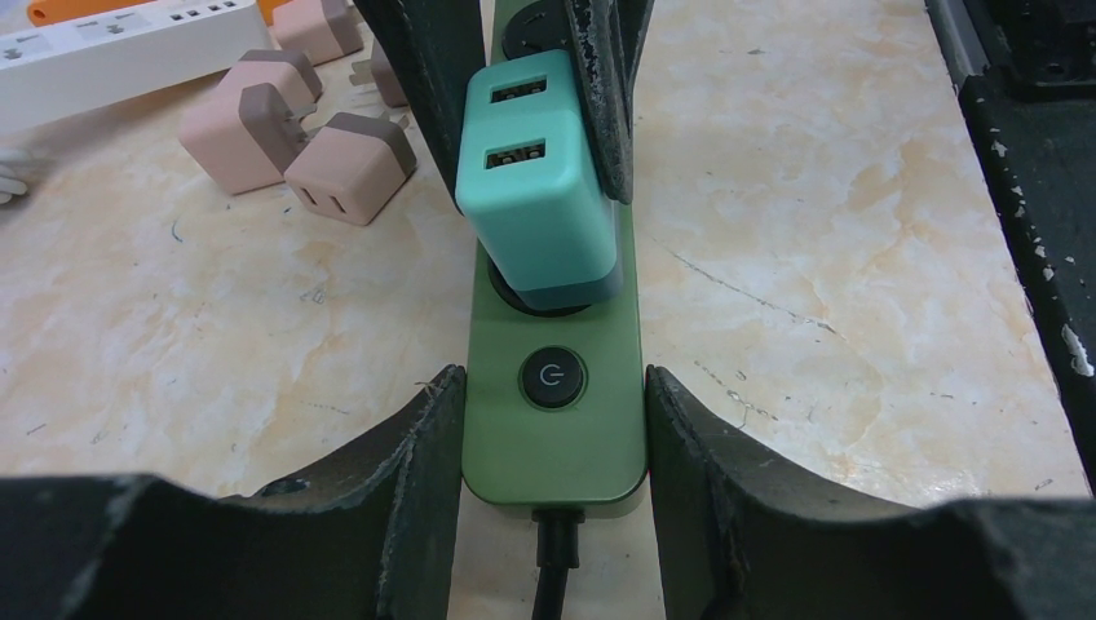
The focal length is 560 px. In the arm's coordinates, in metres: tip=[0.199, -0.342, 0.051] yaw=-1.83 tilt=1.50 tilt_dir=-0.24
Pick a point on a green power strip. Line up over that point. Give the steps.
Green power strip: pixel (549, 457)
Going straight down, the gripper lands at: (557, 382)
Gap right in the picture ≈ 0.000 m
Gap up in the picture ≈ -0.023 m
Picture right, in the arm's axes = (cos(yaw), sin(yaw)) = (cos(-1.83), sin(-1.83)) = (-0.256, -0.967)
Picture up, in the arm's axes = (-sin(yaw), cos(yaw)) = (0.967, -0.256)
Move = gap right · picture right + gap up · picture up = 0.000 · (-0.256, -0.967) + (-0.023) · (0.967, -0.256) = (-0.022, 0.006) m
Goal = tip + move = (0.199, -0.342) + (-0.022, 0.006) = (0.177, -0.336) m
Length of the move = √((-0.022)² + 0.006²) = 0.023 m
Lined up already (within 0.02 m)? 0.023 ≥ 0.02, so no
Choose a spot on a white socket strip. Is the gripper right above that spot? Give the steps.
White socket strip: pixel (101, 58)
Going straight down, the gripper lands at: (557, 382)
Gap right in the picture ≈ -0.254 m
Gap up in the picture ≈ 0.218 m
Picture right, in the arm's axes = (cos(yaw), sin(yaw)) = (cos(-1.83), sin(-1.83)) = (-0.256, -0.967)
Picture up, in the arm's axes = (-sin(yaw), cos(yaw)) = (0.967, -0.256)
Move = gap right · picture right + gap up · picture up = -0.254 · (-0.256, -0.967) + 0.218 · (0.967, -0.256) = (0.276, 0.190) m
Goal = tip + move = (0.199, -0.342) + (0.276, 0.190) = (0.475, -0.152) m
Length of the move = √(0.276² + 0.190²) = 0.335 m
Lined up (within 0.02 m)? 0.335 ≥ 0.02, so no
